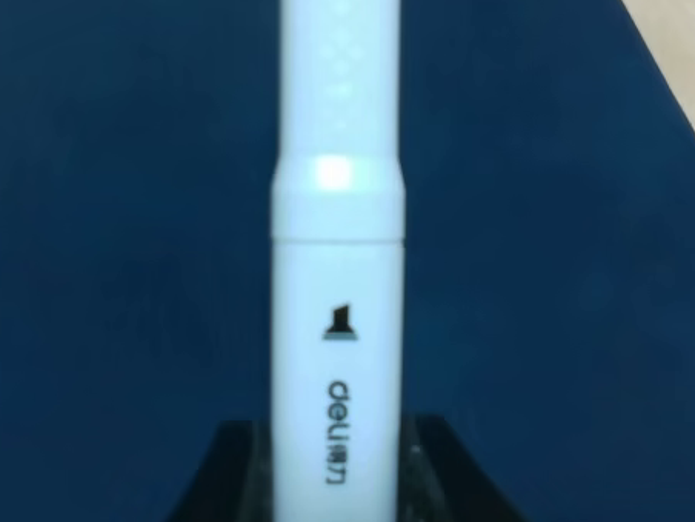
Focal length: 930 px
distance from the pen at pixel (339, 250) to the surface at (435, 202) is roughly 4.7cm
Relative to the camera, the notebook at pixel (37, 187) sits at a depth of 13.6cm.
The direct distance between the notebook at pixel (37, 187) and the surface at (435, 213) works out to 6.0cm.
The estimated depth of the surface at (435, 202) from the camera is 14.5cm.
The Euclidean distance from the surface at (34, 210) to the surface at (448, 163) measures 6.2cm.
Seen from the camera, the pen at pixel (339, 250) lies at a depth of 10.1cm.
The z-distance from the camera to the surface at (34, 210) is 13.6cm.
